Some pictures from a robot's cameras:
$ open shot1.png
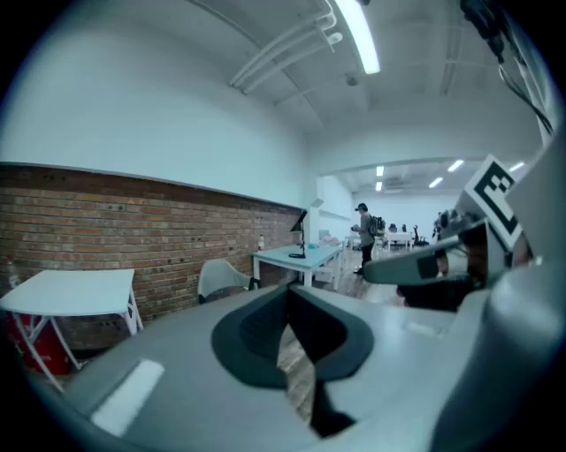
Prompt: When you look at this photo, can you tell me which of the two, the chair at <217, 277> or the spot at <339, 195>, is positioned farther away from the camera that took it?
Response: Given the chair at <217, 277> and the spot at <339, 195>, the farther one from the lens is the spot at <339, 195>.

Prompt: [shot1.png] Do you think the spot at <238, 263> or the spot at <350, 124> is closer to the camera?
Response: Looking at the spot at <238, 263> and the spot at <350, 124>, what sits nearer the lens is the spot at <238, 263>.

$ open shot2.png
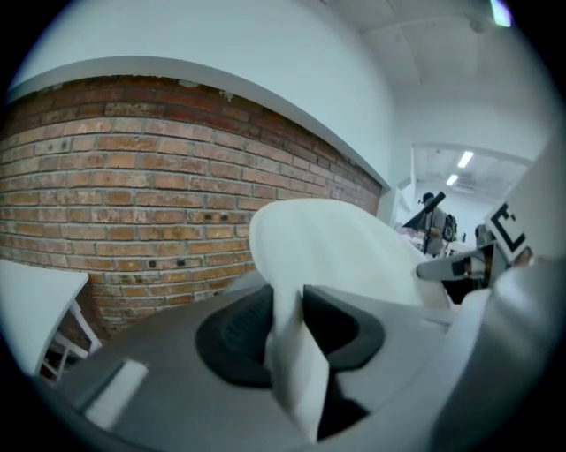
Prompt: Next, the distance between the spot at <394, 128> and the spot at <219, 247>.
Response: The spot at <219, 247> lies at a distance from the spot at <394, 128> of about 2.23 metres.

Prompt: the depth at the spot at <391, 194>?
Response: Relative to the camera, the spot at <391, 194> sits at a depth of 1.44 metres.

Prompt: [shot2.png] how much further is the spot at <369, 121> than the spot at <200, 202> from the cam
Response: From the viewpoint, the spot at <369, 121> is farther than the spot at <200, 202> by approximately 0.33 metres.

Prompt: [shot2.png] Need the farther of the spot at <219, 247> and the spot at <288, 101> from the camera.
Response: When the spot at <219, 247> and the spot at <288, 101> are compared by camera distance, the farther is the spot at <219, 247>.

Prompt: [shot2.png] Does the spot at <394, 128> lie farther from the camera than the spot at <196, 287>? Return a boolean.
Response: true

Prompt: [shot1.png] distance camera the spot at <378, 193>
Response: Relative to the camera, the spot at <378, 193> sits at a depth of 5.80 metres.

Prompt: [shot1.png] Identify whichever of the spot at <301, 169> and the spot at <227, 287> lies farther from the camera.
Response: Given the spot at <301, 169> and the spot at <227, 287>, the farther one from the lens is the spot at <301, 169>.

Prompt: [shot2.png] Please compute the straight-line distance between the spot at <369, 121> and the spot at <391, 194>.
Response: The segment joining the spot at <369, 121> and the spot at <391, 194> has a length of 1.09 metres.

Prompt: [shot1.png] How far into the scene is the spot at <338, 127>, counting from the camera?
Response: The estimated depth of the spot at <338, 127> from the camera is 2.16 metres.

